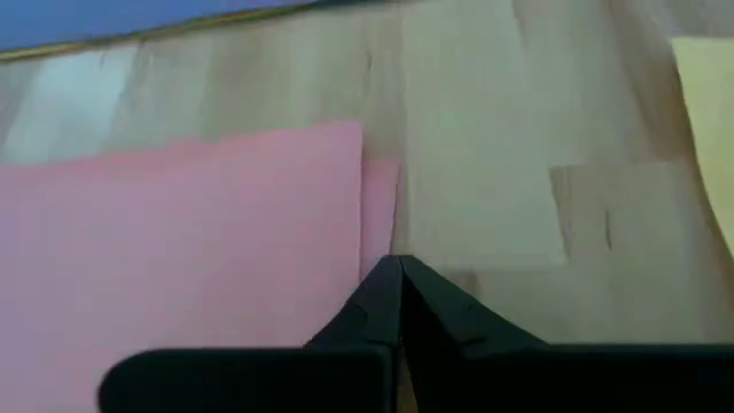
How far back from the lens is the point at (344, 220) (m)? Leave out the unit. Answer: 0.108
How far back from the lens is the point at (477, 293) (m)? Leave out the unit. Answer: 0.093
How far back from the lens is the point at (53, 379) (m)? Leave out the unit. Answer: 0.111
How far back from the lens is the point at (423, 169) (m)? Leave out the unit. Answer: 0.108
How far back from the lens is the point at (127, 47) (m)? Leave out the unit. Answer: 0.164
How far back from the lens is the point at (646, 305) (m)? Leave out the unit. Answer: 0.085
